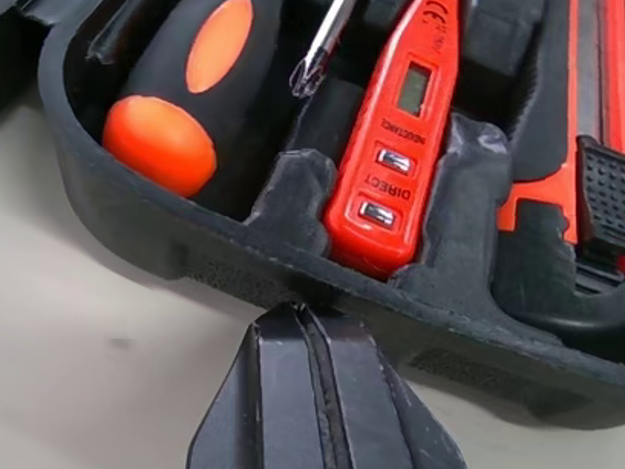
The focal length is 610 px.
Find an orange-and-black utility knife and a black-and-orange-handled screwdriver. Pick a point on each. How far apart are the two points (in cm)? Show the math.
Orange-and-black utility knife: at (582, 216), depth ~ 11.7 cm
Black-and-orange-handled screwdriver: at (195, 83), depth ~ 10.5 cm
Gap in the image plane ~ 7.8 cm
Depth gap = 11.7 - 10.5 = 1.2 cm
Total distance = sqrt(gap in the image plane**2 + depth gap**2) = sqrt(7.8**2 + 1.2**2) = 7.9 cm
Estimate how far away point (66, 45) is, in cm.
10.0
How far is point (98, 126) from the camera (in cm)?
10.7
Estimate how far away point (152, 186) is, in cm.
9.3
